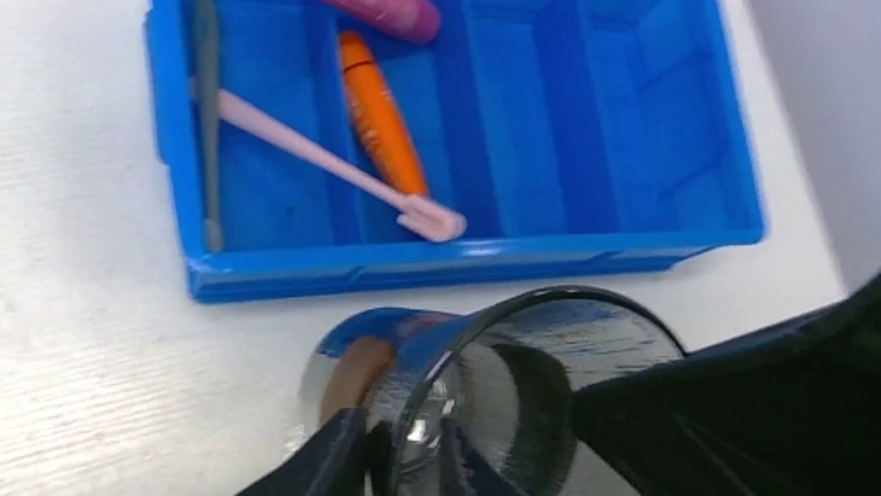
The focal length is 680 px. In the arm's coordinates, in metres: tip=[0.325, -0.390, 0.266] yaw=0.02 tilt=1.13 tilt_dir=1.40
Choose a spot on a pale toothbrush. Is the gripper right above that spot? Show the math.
Pale toothbrush: at (332, 163)
Going straight down, the gripper lands at: (400, 429)
Offset right in the picture ≈ 0.023 m (measured parallel to the ground, though from here the point appears left of the landing spot)
Offset up in the picture ≈ 0.153 m
Picture right, in the arm's axes = (cos(yaw), sin(yaw)) = (cos(0.02), sin(0.02)) = (1.000, 0.020)
Picture up, in the arm's axes = (-sin(yaw), cos(yaw)) = (-0.020, 1.000)
Move = offset right × picture right + offset up × picture up = 0.023 × (1.000, 0.020) + 0.153 × (-0.020, 1.000) = (0.020, 0.153) m
New position = tip + move = (0.325, -0.390) + (0.020, 0.153) = (0.345, -0.237) m
Length of the move = √(0.020² + 0.153²) = 0.154 m
Lined up (within 0.02 m)? 0.154 ≥ 0.02, so no
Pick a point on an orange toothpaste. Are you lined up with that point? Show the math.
Orange toothpaste: at (377, 111)
Going straight down, the gripper lands at: (400, 429)
Offset right in the picture ≈ 0.053 m (measured parallel to the ground, though from here the point appears left of the landing spot)
Offset up in the picture ≈ 0.202 m
Picture right, in the arm's axes = (cos(yaw), sin(yaw)) = (cos(0.02), sin(0.02)) = (1.000, 0.020)
Picture up, in the arm's axes = (-sin(yaw), cos(yaw)) = (-0.020, 1.000)
Move = offset right × picture right + offset up × picture up = 0.053 × (1.000, 0.020) + 0.202 × (-0.020, 1.000) = (0.049, 0.203) m
New position = tip + move = (0.325, -0.390) + (0.049, 0.203) = (0.374, -0.187) m
Length of the move = √(0.049² + 0.203²) = 0.209 m
Lined up (within 0.02 m)? 0.209 ≥ 0.02, so no
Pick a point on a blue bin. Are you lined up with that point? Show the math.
Blue bin: at (634, 102)
Going straight down, the gripper lands at: (400, 429)
Offset right in the picture ≈ 0.259 m
Offset up in the picture ≈ 0.272 m
Picture right, in the arm's axes = (cos(yaw), sin(yaw)) = (cos(0.02), sin(0.02)) = (1.000, 0.020)
Picture up, in the arm's axes = (-sin(yaw), cos(yaw)) = (-0.020, 1.000)
Move = offset right × picture right + offset up × picture up = 0.259 × (1.000, 0.020) + 0.272 × (-0.020, 1.000) = (0.254, 0.277) m
New position = tip + move = (0.325, -0.390) + (0.254, 0.277) = (0.579, -0.113) m
Length of the move = √(0.254² + 0.277²) = 0.376 m
Lined up (within 0.02 m)? 0.376 ≥ 0.02, so no
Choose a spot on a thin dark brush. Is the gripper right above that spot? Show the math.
Thin dark brush: at (206, 121)
Going straight down, the gripper lands at: (400, 429)
Offset right in the picture ≈ -0.039 m
Offset up in the picture ≈ 0.177 m
Picture right, in the arm's axes = (cos(yaw), sin(yaw)) = (cos(0.02), sin(0.02)) = (1.000, 0.020)
Picture up, in the arm's axes = (-sin(yaw), cos(yaw)) = (-0.020, 1.000)
Move = offset right × picture right + offset up × picture up = -0.039 × (1.000, 0.020) + 0.177 × (-0.020, 1.000) = (-0.043, 0.176) m
New position = tip + move = (0.325, -0.390) + (-0.043, 0.176) = (0.282, -0.214) m
Length of the move = √((-0.043)² + 0.176²) = 0.181 m
Lined up (within 0.02 m)? 0.181 ≥ 0.02, so no
